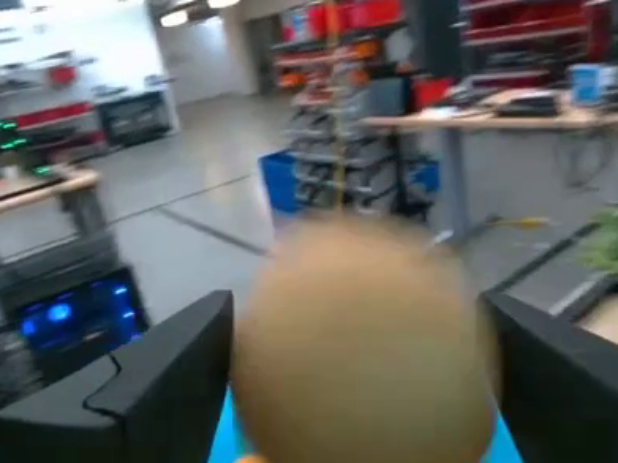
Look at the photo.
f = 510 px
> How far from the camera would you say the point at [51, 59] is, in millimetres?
Roughly 4493 mm from the viewpoint.
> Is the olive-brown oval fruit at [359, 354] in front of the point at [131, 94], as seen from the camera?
Yes.
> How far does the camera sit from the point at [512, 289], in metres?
The camera is 2.410 m from the point at [512, 289].
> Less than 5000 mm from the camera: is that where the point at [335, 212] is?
Yes.
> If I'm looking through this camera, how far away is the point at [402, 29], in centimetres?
It's roughly 302.3 cm from the lens.
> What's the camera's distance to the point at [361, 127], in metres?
The depth is 3.061 m.
